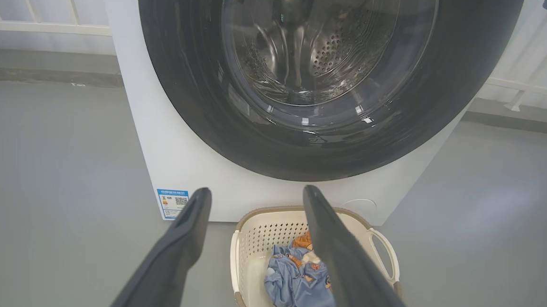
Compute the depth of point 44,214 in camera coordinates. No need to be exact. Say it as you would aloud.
Fifty-six centimetres.
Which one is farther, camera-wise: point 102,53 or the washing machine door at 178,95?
Point 102,53.
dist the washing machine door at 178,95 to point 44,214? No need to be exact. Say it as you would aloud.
Fifty-six centimetres.
